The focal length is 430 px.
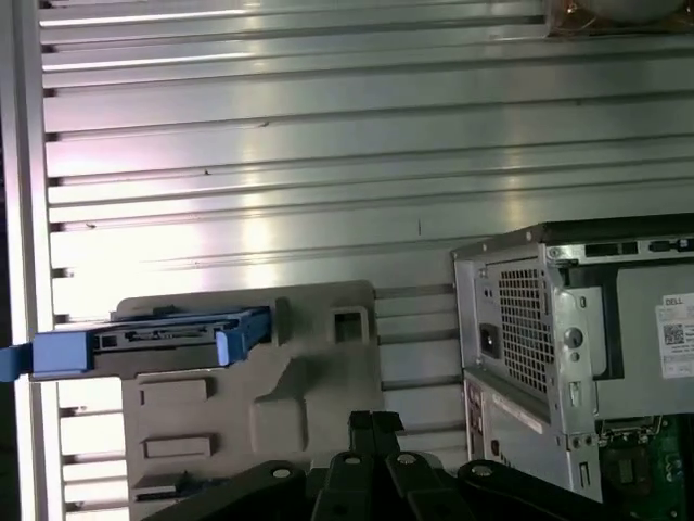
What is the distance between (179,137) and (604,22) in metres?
0.394

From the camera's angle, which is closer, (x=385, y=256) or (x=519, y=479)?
(x=519, y=479)

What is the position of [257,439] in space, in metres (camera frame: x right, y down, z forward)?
(-0.045, 0.091, 0.224)

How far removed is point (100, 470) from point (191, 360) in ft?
0.776

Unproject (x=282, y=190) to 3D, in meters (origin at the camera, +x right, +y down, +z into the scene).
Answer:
(-0.054, -0.066, 0.378)

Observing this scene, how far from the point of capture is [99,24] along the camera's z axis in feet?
1.252

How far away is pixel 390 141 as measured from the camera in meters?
0.382

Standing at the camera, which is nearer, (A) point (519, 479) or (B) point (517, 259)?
(A) point (519, 479)

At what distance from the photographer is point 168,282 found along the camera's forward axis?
1.222 feet

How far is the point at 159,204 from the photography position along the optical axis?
37.5cm

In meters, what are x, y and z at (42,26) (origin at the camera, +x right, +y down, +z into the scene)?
(-0.269, -0.213, 0.380)

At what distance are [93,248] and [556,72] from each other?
1.455 ft

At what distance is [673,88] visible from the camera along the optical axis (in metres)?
0.392

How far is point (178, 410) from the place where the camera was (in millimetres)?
356

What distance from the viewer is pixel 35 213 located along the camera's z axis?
1.217 ft

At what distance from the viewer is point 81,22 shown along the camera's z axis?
0.381 m

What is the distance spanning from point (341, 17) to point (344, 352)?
0.298 metres

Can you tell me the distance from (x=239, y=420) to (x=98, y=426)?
12.4 cm

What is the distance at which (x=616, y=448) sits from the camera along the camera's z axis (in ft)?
1.167

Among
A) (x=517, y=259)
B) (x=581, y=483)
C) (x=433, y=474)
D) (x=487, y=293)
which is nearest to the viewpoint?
(x=433, y=474)

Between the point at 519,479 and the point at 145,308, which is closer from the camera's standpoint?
the point at 519,479

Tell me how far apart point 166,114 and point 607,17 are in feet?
1.322

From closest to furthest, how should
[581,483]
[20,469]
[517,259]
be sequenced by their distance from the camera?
1. [581,483]
2. [517,259]
3. [20,469]
